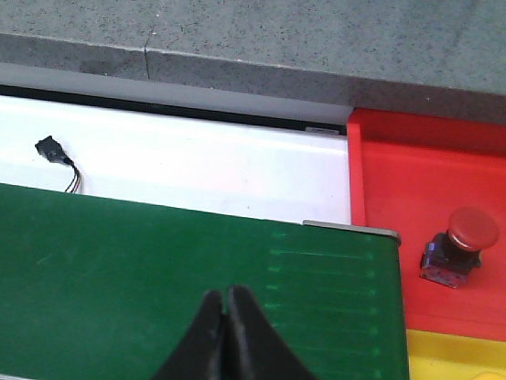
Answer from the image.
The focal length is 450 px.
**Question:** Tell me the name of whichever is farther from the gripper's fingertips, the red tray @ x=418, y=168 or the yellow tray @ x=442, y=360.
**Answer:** red tray

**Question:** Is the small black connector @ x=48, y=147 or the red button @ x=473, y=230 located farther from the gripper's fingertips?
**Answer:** small black connector

